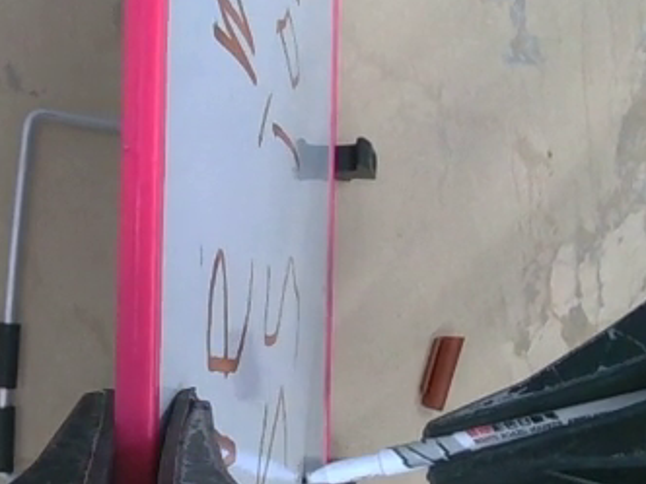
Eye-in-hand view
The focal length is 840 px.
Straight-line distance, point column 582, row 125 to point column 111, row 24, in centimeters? It comes to 30.6 centimeters.
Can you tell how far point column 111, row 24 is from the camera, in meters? 0.359 meters from the camera.
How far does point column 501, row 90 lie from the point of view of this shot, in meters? It's roughly 0.498 meters from the lens.
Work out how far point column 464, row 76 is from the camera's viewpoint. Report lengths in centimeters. 48.2 centimeters, roughly.
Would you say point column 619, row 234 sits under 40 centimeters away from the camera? nope
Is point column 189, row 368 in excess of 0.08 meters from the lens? yep
